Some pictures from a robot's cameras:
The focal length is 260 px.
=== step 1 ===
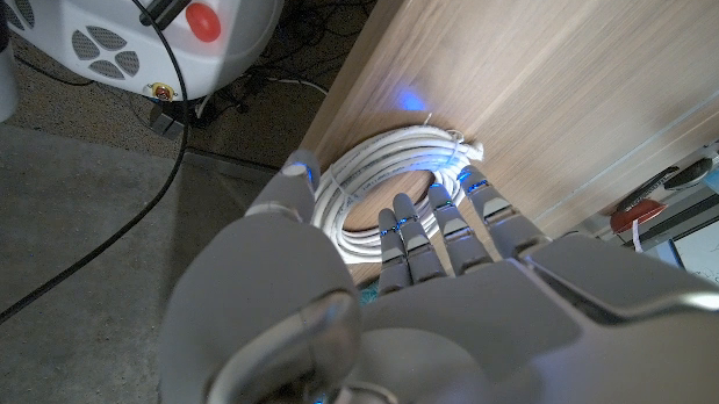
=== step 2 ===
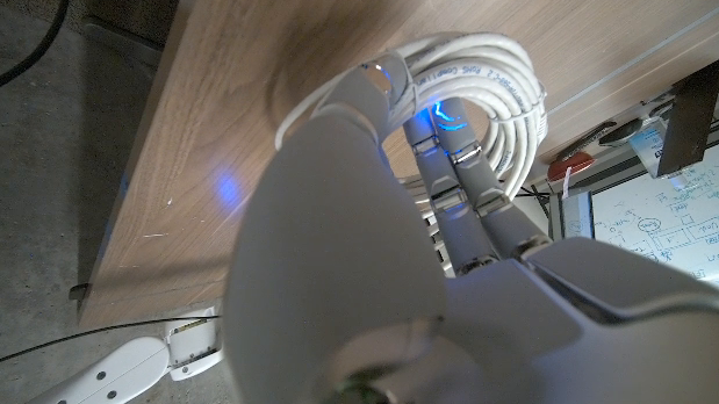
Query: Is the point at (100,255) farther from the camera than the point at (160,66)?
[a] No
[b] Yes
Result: b
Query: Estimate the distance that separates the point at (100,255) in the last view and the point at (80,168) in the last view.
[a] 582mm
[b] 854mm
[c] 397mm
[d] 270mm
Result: a
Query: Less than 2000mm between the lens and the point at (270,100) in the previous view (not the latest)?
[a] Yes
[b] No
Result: a
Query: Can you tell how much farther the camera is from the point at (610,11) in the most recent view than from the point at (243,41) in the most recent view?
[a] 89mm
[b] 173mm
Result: a
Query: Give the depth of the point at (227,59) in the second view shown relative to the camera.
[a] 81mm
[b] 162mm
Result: b
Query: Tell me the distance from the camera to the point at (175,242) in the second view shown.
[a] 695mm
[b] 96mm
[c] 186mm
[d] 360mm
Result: d
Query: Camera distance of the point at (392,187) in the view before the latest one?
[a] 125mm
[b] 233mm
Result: b
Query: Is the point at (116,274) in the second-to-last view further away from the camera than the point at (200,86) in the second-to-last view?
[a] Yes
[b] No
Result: a
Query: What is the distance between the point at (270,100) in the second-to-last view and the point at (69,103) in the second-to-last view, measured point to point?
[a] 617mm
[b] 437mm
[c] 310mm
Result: a
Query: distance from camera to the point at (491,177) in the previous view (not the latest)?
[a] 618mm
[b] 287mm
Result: b
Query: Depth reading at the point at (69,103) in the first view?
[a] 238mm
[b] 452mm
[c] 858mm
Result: c
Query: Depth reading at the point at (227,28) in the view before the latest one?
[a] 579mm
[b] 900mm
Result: a
